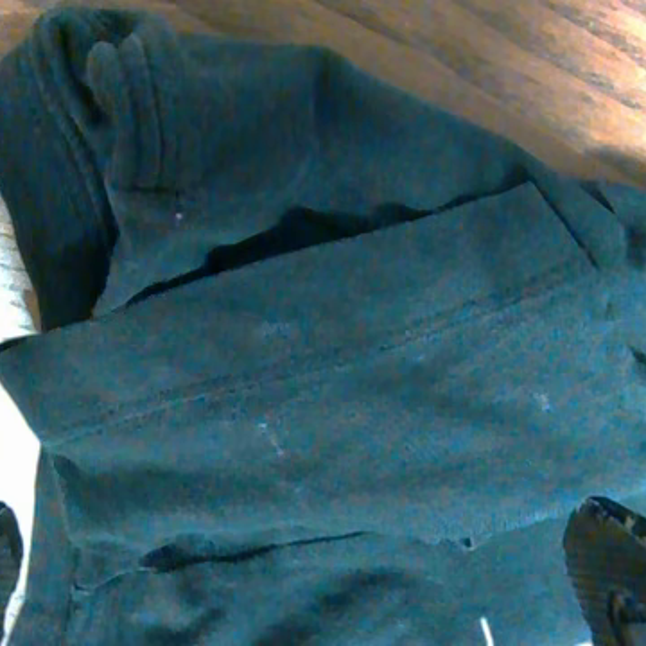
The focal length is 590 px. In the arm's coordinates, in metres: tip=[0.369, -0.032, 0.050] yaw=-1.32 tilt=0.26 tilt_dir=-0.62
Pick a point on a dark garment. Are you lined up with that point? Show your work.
Dark garment: at (401, 341)
Going straight down, the gripper lands at: (258, 428)
Offset right in the image ≈ 0.033 m
Offset up in the image ≈ 0.019 m
Image right, in the arm's axes = (cos(yaw), sin(yaw)) = (cos(-1.32), sin(-1.32)) = (0.248, -0.969)
Image up, in the arm's axes = (-sin(yaw), cos(yaw)) = (0.969, 0.248)
Move = offset right × image right + offset up × image up = 0.033 × (0.248, -0.969) + 0.019 × (0.969, 0.248) = (0.027, -0.027) m
Target = tip + move = (0.369, -0.032) + (0.027, -0.027) = (0.396, -0.059) m
Length of the move = √(0.027² + (-0.027)²) = 0.038 m
Lined up (within 0.02 m)? 0.038 ≥ 0.02, so no
